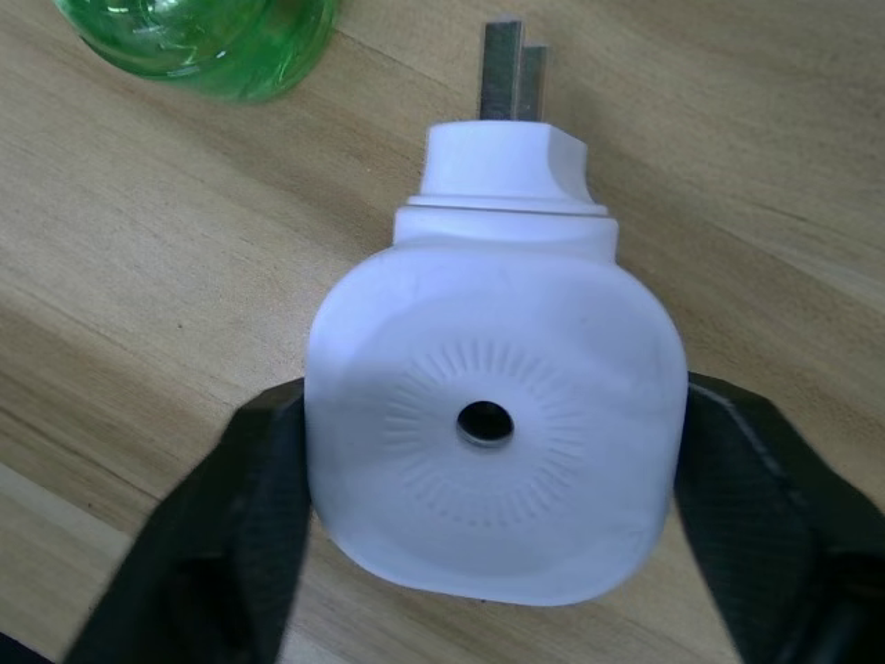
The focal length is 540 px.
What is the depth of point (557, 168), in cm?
8.0
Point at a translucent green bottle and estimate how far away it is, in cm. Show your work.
Pixel: (228, 49)
Edges: (94, 50), (321, 50)
Size in pixels = 321 - 94 = 227 px
True size ~ 4.0 cm
Depth = focal length * true size / size in pixels = 540 * 4.0 / 227 = 9.5 cm
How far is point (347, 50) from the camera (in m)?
0.110
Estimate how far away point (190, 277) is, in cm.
12.5
